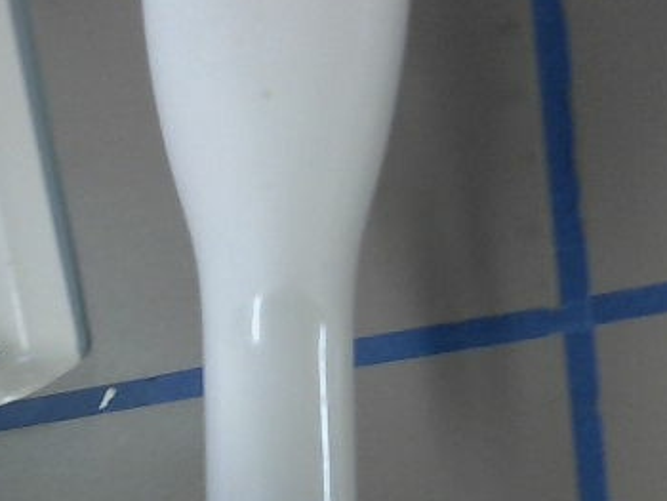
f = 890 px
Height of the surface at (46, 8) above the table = 0.0 inches
